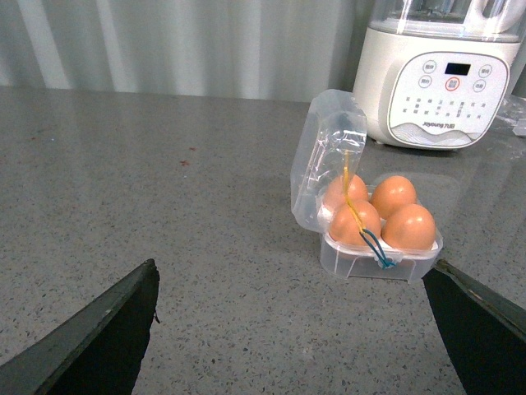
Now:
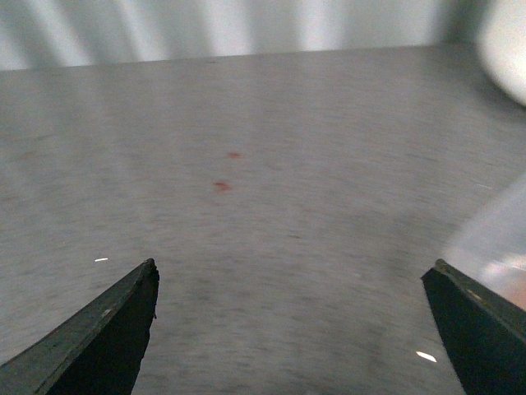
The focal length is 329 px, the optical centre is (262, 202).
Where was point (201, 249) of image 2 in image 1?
[173, 189]
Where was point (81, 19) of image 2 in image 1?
[72, 53]
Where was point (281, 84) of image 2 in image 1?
[225, 115]
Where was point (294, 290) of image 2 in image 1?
[228, 205]
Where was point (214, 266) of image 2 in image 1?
[181, 196]
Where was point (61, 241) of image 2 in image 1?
[74, 184]
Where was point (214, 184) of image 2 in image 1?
[180, 162]
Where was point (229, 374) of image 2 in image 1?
[191, 233]
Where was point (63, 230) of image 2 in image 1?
[74, 179]
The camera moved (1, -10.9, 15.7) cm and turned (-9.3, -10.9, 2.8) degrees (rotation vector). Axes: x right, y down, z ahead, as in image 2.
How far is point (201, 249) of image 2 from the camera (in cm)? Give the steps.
In image 1: (173, 189)
Lens distortion: small
Corrected for the turn = (173, 189) rotated by (9.3, 10.9, -2.8) degrees = (235, 139)
Shift in y = 139 - 249 = -110 px
Pixels from centre = 139 - 202 = -63 px
Depth = (focal length × move down - pixels from centre × move ahead) / shift = (329 × (-10.9) - (-63) × 15.7) / (-110) = (-3586.1 - (-989.1)) / (-110) = -2597 / (-110) = 23.6 cm
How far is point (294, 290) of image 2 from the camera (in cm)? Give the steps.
In image 1: (228, 205)
Lens distortion: small
Corrected for the turn = (228, 205) rotated by (9.3, 10.9, -2.8) degrees = (290, 151)
Shift in y = 151 - 290 = -139 px
Pixels from centre = 151 - 202 = -51 px
Depth = (focal length × move down - pixels from centre × move ahead) / shift = (329 × (-10.9) - (-51) × 15.7) / (-139) = (-3586.1 - (-800.7)) / (-139) = -2785.4 / (-139) = 20.0 cm
